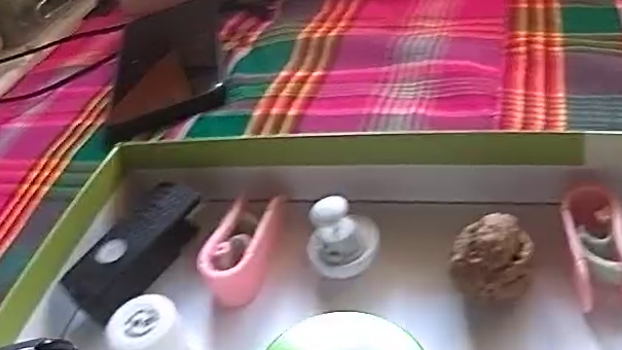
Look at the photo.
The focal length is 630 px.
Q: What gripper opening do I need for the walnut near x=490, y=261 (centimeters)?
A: Approximately 2.7 centimetres.
